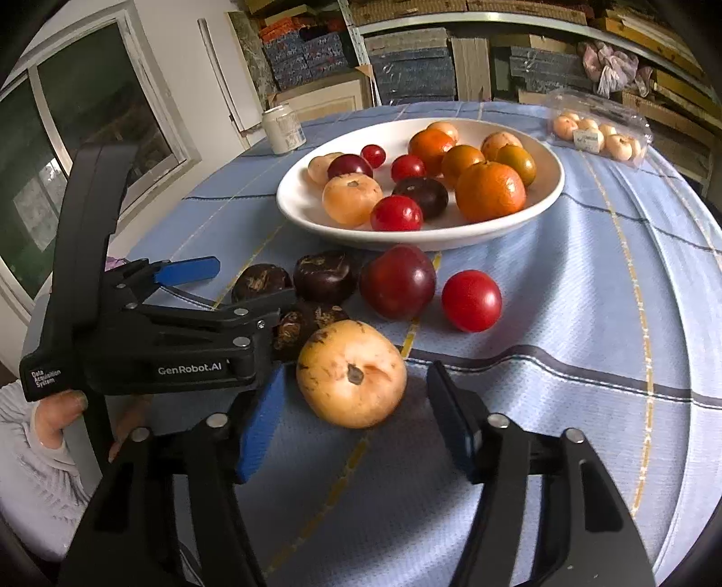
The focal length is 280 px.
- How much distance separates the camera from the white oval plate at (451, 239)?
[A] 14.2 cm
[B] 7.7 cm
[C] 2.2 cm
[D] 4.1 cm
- A
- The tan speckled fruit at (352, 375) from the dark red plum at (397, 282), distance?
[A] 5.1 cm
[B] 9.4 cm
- A
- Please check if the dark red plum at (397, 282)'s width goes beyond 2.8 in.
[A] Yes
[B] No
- B
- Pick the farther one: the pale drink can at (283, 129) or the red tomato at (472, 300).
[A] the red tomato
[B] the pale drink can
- B
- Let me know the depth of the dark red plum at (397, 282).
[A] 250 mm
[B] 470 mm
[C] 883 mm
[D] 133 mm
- D
